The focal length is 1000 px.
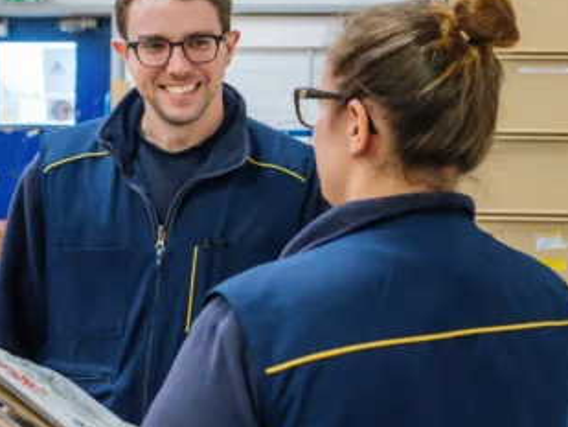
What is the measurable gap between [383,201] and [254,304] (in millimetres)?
181

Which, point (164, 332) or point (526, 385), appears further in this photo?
point (164, 332)

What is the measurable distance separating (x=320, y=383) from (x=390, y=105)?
0.31 metres

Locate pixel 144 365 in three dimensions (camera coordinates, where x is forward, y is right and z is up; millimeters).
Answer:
(1670, -224, -248)

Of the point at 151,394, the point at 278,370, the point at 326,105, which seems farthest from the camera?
the point at 151,394

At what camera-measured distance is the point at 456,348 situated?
96cm

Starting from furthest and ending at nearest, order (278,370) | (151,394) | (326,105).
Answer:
1. (151,394)
2. (326,105)
3. (278,370)

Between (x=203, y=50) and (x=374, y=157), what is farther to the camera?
(x=203, y=50)

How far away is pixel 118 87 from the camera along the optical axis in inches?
253

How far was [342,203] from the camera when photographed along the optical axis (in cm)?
109

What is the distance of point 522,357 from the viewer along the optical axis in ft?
3.30

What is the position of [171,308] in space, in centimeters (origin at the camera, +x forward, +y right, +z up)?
(168, -18, -16)

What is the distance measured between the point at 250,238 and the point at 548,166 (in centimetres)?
187

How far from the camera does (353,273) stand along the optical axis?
969 mm

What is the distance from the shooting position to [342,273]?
38.2 inches

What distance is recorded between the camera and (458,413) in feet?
3.14

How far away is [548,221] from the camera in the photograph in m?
3.31

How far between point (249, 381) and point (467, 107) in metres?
0.38

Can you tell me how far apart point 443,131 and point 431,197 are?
76 millimetres

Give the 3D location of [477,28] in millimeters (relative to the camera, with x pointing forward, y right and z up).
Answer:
(1102, 215, 207)

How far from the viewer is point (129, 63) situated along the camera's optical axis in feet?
5.83

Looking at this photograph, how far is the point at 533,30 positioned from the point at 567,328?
2422mm

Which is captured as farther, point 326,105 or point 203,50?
point 203,50
